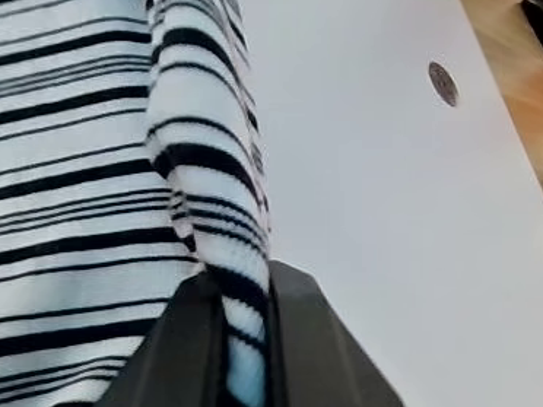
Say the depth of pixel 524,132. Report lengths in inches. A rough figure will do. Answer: 18 in
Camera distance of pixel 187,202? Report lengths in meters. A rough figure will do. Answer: 0.08 m
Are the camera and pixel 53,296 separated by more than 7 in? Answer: no
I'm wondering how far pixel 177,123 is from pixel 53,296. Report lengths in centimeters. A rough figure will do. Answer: 7 cm
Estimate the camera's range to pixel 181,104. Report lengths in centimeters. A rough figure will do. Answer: 9 cm
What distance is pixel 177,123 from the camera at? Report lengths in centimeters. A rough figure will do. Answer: 8 cm
